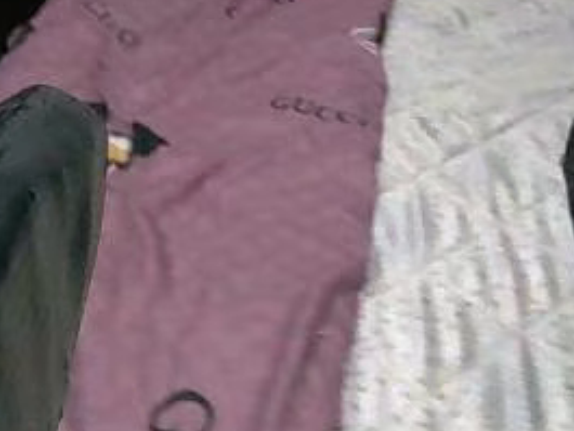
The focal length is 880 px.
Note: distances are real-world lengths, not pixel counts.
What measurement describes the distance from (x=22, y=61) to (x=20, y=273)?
0.954 metres

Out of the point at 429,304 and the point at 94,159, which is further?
the point at 429,304

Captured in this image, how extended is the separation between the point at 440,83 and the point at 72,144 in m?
0.901

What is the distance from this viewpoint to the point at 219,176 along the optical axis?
2.596 feet

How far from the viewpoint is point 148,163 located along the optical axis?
0.810 m

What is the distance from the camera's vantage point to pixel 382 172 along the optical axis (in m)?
0.830

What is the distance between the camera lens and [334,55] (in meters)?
0.948

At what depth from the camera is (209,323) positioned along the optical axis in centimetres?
64.9

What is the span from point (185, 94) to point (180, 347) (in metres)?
0.347

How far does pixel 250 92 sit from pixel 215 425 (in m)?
0.414

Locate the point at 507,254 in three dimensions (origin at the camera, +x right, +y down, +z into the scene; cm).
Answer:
(18.2, 3.0, 74.0)

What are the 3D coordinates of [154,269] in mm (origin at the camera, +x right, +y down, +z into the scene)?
(-103, 41, 698)

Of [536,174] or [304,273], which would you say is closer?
[304,273]

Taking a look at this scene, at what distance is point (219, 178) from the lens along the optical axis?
788 mm

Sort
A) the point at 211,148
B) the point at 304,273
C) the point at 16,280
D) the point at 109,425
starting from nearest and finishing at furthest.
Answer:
the point at 16,280, the point at 109,425, the point at 304,273, the point at 211,148

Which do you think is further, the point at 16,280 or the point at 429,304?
the point at 429,304

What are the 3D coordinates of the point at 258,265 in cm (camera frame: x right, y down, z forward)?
(-2.2, 3.7, 69.7)

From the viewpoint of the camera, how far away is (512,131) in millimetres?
884

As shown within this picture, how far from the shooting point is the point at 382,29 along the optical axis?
1.039m

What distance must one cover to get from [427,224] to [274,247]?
14.6cm

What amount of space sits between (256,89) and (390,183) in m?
0.184

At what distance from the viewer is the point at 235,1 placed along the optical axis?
3.491 feet

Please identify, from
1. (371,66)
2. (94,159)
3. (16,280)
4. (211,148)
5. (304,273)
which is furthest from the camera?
(371,66)
